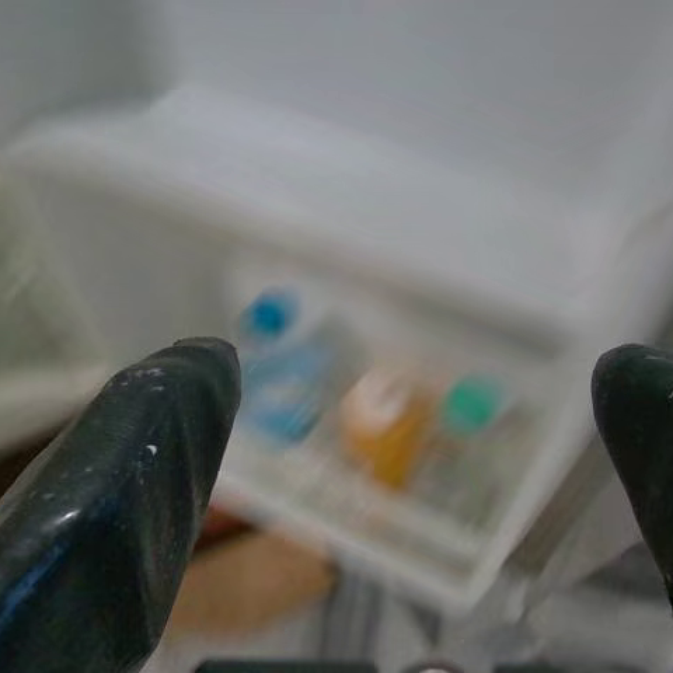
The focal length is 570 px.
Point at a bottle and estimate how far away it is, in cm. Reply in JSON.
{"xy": [384, 412], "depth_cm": 39.6}
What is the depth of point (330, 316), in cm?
38.7
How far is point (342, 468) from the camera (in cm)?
43.6
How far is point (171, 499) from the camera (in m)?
0.071
